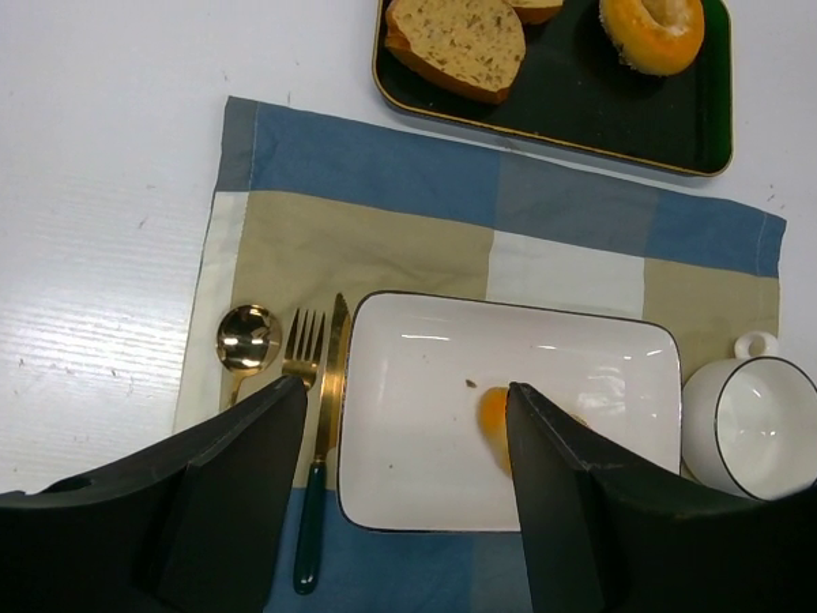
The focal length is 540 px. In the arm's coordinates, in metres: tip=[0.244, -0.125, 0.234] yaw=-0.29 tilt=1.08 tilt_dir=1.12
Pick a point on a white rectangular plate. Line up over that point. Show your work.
White rectangular plate: pixel (418, 470)
Going straight down, the gripper lands at: (323, 410)
Gap right in the image: about 0.064 m
Gap up in the image: about -0.039 m
Image right, in the arm's axes = (cos(yaw), sin(yaw)) = (cos(-0.29), sin(-0.29)) = (0.958, -0.286)
Image up, in the arm's axes = (-sin(yaw), cos(yaw)) = (0.286, 0.958)
Move = gap right * image right + gap up * image up = 0.064 * (0.958, -0.286) + (-0.039) * (0.286, 0.958) = (0.050, -0.056) m
Goal = tip + move = (0.244, -0.125) + (0.050, -0.056) = (0.294, -0.181) m
Distance to move = sqrt(0.050^2 + (-0.056)^2) = 0.075 m
Lined up before the move (within 0.02 m)? 0.075 >= 0.02, so no
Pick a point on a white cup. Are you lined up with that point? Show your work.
White cup: pixel (755, 428)
Going straight down, the gripper lands at: (323, 410)
Gap right in the image: about 0.344 m
Gap up in the image: about -0.010 m
Image right, in the arm's axes = (cos(yaw), sin(yaw)) = (cos(-0.29), sin(-0.29)) = (0.958, -0.286)
Image up, in the arm's axes = (-sin(yaw), cos(yaw)) = (0.286, 0.958)
Move = gap right * image right + gap up * image up = 0.344 * (0.958, -0.286) + (-0.010) * (0.286, 0.958) = (0.327, -0.108) m
Goal = tip + move = (0.244, -0.125) + (0.327, -0.108) = (0.571, -0.233) m
Distance to move = sqrt(0.327^2 + (-0.108)^2) = 0.344 m
Lined up (within 0.02 m)? 0.344 >= 0.02, so no
